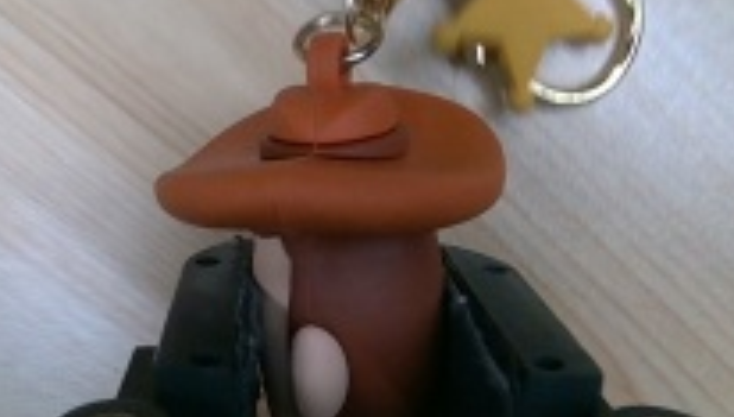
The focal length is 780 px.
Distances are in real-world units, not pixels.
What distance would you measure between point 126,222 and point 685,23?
0.091 metres

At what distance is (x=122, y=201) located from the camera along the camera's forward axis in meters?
0.115

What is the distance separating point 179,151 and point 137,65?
14mm

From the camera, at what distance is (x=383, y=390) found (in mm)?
87

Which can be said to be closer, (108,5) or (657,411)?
(657,411)

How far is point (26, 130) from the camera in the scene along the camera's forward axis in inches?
4.39

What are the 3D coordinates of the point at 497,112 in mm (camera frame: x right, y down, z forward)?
(20, -14, 124)

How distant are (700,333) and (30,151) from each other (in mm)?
111

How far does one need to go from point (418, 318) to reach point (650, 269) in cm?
5.8

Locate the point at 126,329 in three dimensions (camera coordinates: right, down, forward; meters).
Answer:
(-0.038, 0.019, 0.117)

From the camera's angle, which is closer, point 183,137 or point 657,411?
point 657,411

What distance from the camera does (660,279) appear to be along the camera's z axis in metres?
0.132

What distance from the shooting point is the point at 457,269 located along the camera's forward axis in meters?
0.096

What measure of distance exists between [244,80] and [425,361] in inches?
2.04

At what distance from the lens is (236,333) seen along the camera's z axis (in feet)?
0.267

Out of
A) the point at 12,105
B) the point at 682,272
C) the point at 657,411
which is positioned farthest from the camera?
the point at 682,272

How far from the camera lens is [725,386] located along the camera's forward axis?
0.136 metres

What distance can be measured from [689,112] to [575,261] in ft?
0.095

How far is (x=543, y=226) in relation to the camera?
5.01 inches

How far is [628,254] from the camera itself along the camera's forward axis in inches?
5.13

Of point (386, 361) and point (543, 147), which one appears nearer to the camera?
point (386, 361)

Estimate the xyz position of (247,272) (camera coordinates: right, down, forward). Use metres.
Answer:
(-0.015, 0.008, 0.095)

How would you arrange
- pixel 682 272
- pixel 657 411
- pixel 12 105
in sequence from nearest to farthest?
pixel 657 411
pixel 12 105
pixel 682 272
